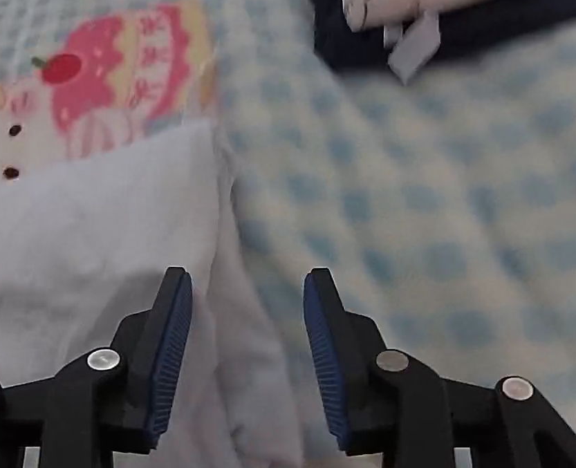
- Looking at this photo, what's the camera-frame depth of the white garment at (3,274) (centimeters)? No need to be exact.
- 15 centimeters.
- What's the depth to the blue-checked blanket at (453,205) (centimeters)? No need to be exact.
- 18 centimeters.
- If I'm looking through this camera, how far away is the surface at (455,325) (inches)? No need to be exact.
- 6 inches.
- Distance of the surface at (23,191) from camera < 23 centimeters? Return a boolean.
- True
